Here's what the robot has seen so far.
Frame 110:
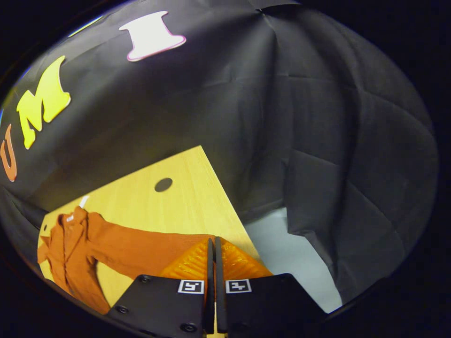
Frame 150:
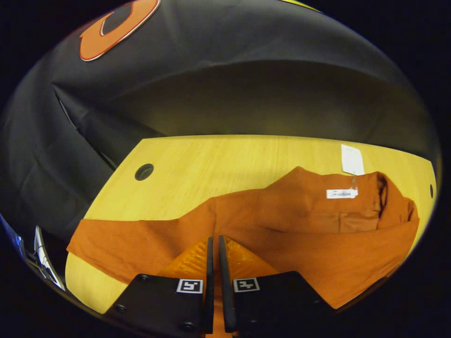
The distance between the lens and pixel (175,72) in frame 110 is 355mm.
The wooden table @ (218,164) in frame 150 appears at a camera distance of 286mm.
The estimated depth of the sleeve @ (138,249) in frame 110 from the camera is 228mm.
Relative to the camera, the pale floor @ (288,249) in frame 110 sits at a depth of 740mm.
